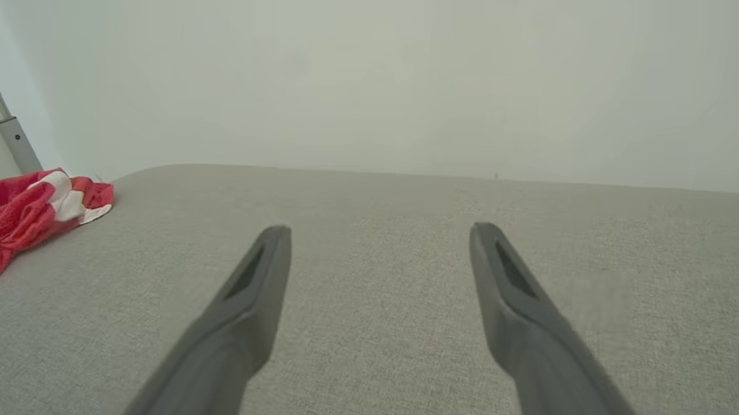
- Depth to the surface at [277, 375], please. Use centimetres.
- approx. 26 cm
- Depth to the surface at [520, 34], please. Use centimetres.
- approx. 53 cm
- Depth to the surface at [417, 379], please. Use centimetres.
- approx. 24 cm
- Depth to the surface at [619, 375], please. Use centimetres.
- approx. 23 cm
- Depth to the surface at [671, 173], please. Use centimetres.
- approx. 53 cm
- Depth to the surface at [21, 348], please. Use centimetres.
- approx. 31 cm
